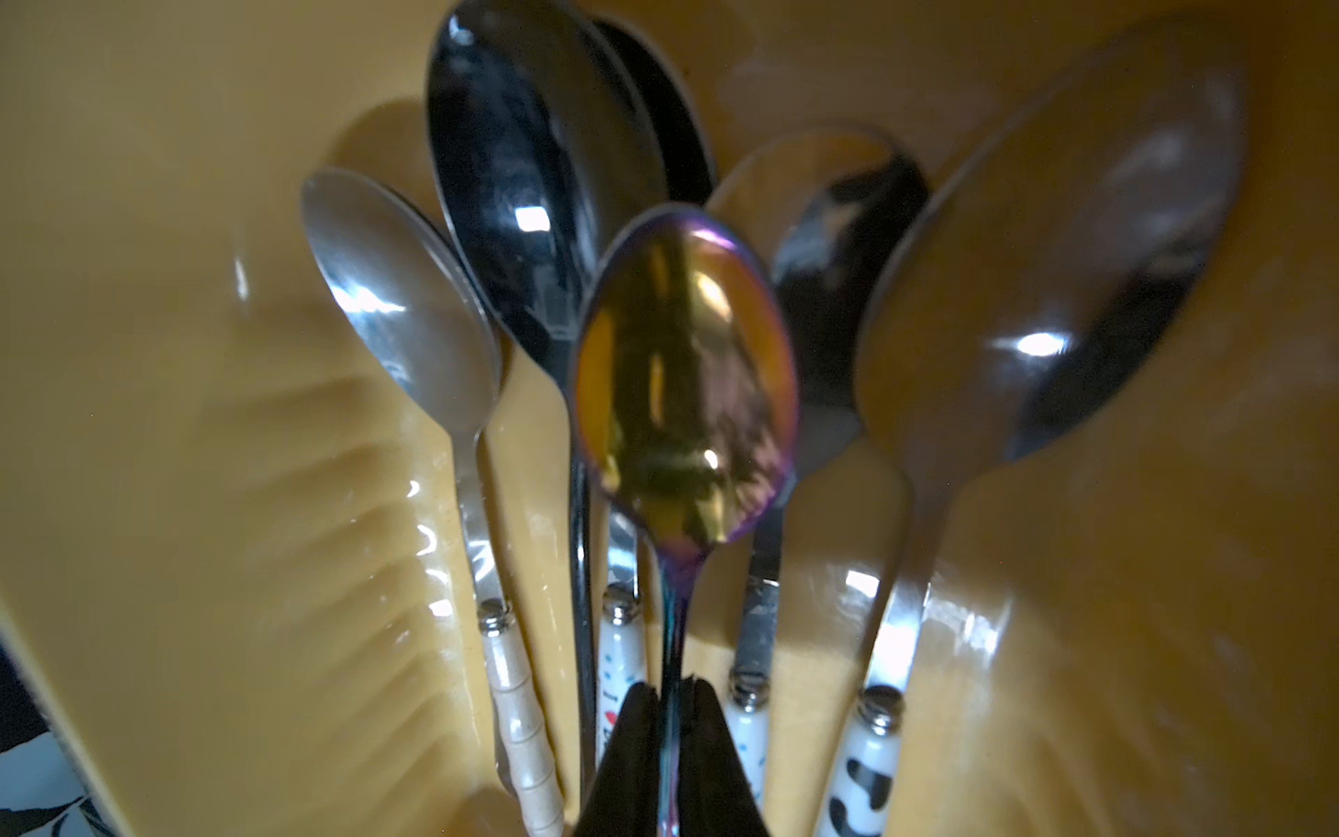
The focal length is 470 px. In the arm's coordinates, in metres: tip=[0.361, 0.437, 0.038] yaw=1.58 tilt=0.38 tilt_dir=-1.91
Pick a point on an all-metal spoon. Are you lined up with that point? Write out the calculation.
All-metal spoon: at (392, 271)
Spot straight below the gripper: (688, 645)
Gap right in the image ~ -0.048 m
Gap up in the image ~ 0.075 m
Image right, in the arm's axes = (cos(yaw), sin(yaw)) = (cos(1.58), sin(1.58)) = (-0.009, 1.000)
Image up, in the arm's axes = (-sin(yaw), cos(yaw)) = (-1.000, -0.009)
Move = gap right * image right + gap up * image up = -0.048 * (-0.009, 1.000) + 0.075 * (-1.000, -0.009) = (-0.075, -0.049) m
Target = tip + move = (0.361, 0.437) + (-0.075, -0.049) = (0.286, 0.388) m
Length of the move = sqrt((-0.075)**2 + (-0.049)**2) = 0.090 m
Lined up (within 0.02 m)? 0.090 >= 0.02, so no
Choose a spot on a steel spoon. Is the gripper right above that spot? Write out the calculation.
Steel spoon: at (820, 199)
Spot straight below the gripper: (688, 645)
Gap right in the image ~ 0.021 m
Gap up in the image ~ 0.085 m
Image right, in the arm's axes = (cos(yaw), sin(yaw)) = (cos(1.58), sin(1.58)) = (-0.009, 1.000)
Image up, in the arm's axes = (-sin(yaw), cos(yaw)) = (-1.000, -0.009)
Move = gap right * image right + gap up * image up = 0.021 * (-0.009, 1.000) + 0.085 * (-1.000, -0.009) = (-0.085, 0.020) m
Target = tip + move = (0.361, 0.437) + (-0.085, 0.020) = (0.276, 0.457) m
Length of the move = sqrt((-0.085)**2 + 0.020**2) = 0.087 m
Lined up (within 0.02 m)? 0.087 >= 0.02, so no
